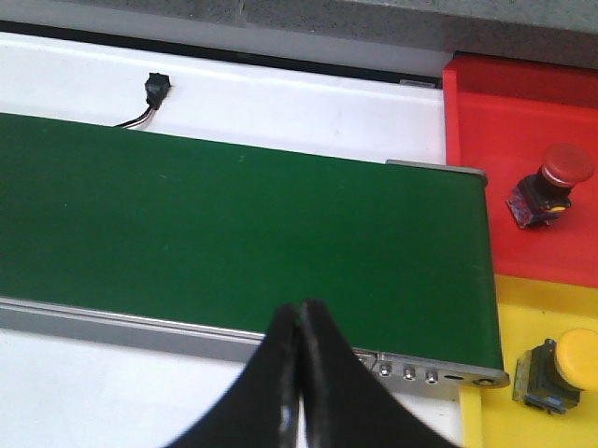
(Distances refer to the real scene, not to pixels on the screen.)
Measured point to point, the point at (197, 233) and the point at (33, 364) are 0.155 metres apart.
Measured point to point, the point at (163, 15) and the point at (294, 423) are 0.495 metres apart.
Measured point to point, the point at (566, 234) and the point at (263, 252) are 0.272 metres apart.
Judging by eye, the point at (294, 423) is 0.071 metres from the camera.
Of the point at (566, 234) and the point at (197, 233), nearest the camera position is the point at (197, 233).
From where the picture was taken, the point at (163, 15) is about 0.480 metres away.
Between the point at (232, 340) and the point at (33, 364), the one that lies farther from the camera is the point at (33, 364).
The point at (263, 252) appears at a camera distance of 0.309 metres.
